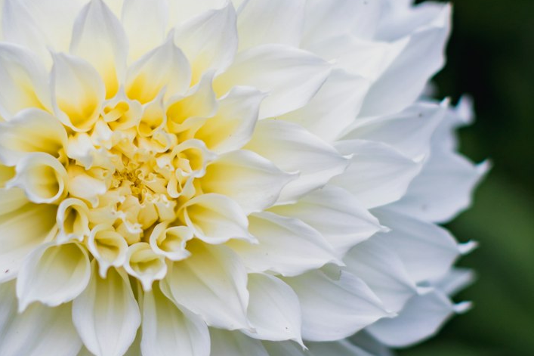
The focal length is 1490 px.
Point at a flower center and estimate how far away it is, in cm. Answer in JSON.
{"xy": [129, 189], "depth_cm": 31.5}
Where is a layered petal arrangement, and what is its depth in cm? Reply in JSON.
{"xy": [111, 181], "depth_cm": 31.3}
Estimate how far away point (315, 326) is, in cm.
31.1
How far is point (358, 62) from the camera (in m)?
0.32
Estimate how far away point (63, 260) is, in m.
0.32
